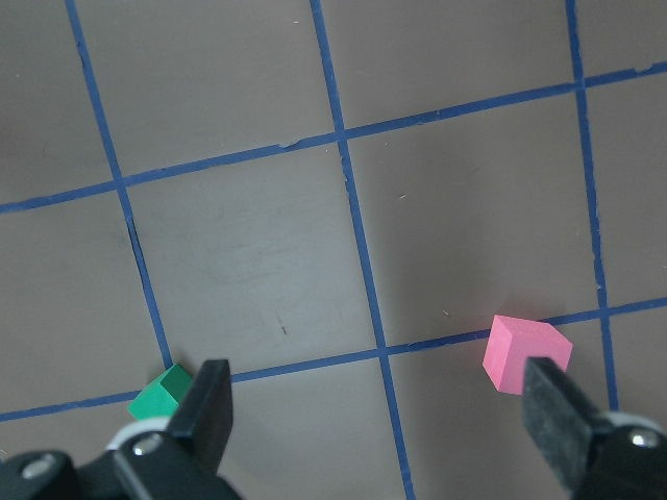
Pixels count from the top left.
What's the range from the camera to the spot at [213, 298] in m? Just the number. 0.532
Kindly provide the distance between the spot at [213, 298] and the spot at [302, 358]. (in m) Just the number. 0.119
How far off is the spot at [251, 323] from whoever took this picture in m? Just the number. 0.536
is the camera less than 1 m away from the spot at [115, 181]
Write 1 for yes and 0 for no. 1
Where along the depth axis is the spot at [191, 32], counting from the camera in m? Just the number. 0.482
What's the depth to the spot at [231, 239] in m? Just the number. 0.519
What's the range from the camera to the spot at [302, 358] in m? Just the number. 0.541
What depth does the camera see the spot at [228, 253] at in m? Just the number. 0.522
